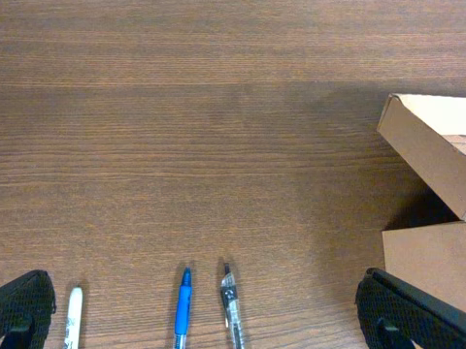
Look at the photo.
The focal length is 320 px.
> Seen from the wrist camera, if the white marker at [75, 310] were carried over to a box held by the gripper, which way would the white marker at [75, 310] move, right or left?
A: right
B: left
A
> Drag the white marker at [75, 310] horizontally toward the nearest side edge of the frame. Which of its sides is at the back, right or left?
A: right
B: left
A
